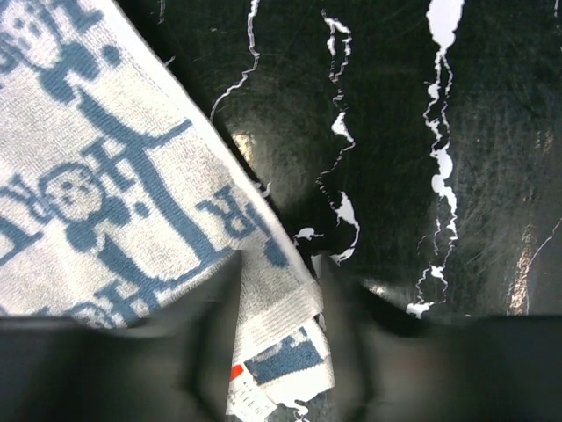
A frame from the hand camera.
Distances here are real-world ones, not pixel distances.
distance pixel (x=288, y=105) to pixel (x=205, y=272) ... 8.1 centimeters
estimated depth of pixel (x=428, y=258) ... 14.1 centimeters
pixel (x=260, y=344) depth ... 15.8 centimeters
